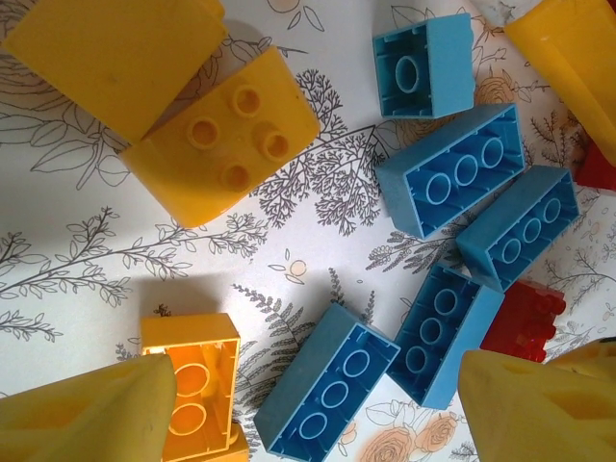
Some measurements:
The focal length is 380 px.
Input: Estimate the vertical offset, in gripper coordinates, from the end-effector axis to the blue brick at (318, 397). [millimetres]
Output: The up/down offset of the blue brick at (318, 397) from the tool axis, in the gripper's own frame, is 60 mm down.
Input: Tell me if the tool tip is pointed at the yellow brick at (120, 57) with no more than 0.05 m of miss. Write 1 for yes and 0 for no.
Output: 0
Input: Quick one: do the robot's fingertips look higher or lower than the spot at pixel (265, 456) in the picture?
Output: In the picture, the robot's fingertips appear higher than the spot at pixel (265, 456).
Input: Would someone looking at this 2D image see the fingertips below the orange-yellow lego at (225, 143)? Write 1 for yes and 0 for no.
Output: 1.
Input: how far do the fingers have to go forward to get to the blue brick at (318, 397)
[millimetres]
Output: Approximately 42 mm.
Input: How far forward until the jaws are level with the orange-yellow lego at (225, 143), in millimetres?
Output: Estimated 44 mm.
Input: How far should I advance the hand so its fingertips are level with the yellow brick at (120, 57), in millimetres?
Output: 26 mm forward.
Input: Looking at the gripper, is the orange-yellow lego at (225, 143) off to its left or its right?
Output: left
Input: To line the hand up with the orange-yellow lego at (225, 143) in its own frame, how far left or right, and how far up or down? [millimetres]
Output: Move the gripper 28 mm left and 46 mm up.
